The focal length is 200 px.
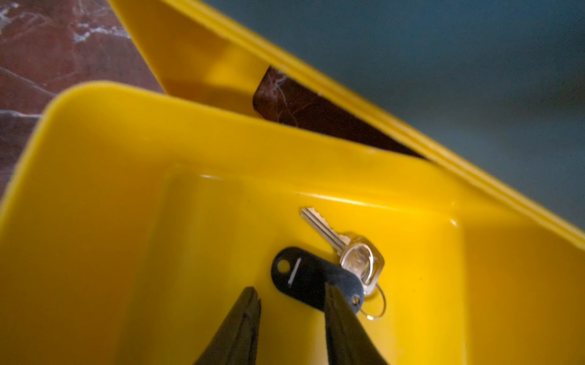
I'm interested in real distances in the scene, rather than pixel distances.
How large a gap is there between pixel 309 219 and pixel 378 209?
4.5 centimetres

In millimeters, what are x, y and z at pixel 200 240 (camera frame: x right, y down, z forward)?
(-44, 27, 100)

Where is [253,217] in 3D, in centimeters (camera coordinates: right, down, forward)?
(-1.9, 1.7, 10.7)

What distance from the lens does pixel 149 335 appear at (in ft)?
0.29

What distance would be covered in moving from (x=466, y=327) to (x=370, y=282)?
0.07 m

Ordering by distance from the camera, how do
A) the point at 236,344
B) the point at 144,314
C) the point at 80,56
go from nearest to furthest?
the point at 236,344, the point at 144,314, the point at 80,56

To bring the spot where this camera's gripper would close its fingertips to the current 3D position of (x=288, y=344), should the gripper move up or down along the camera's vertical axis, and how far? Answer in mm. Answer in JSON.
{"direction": "down", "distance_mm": 23}

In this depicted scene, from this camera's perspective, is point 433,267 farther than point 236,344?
Yes

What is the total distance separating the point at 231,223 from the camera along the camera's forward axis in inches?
4.11

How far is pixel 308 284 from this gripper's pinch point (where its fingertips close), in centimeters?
1.2

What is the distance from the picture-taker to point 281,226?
0.11 metres

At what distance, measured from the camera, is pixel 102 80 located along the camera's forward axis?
111 mm

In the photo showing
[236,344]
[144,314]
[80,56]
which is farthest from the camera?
[80,56]

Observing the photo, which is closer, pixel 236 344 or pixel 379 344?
pixel 236 344

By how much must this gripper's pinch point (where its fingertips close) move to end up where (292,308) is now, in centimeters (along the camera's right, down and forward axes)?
(0.0, 0.9, 0.7)

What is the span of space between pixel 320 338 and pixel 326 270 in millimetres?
31

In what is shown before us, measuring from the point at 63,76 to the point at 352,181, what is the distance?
158 millimetres

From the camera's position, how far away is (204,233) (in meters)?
0.10

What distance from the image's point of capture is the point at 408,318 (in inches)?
4.51

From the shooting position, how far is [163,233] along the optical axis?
0.318 feet

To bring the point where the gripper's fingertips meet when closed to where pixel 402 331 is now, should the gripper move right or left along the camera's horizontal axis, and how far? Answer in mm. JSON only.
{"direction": "right", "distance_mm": 61}

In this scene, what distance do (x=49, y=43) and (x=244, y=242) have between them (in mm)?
143

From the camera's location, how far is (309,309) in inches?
4.10

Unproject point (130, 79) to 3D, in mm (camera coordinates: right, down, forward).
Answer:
(-90, -54, 114)

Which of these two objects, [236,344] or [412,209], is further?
[412,209]

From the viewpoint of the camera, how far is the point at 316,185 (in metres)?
0.11

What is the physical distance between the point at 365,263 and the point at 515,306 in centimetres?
7.3
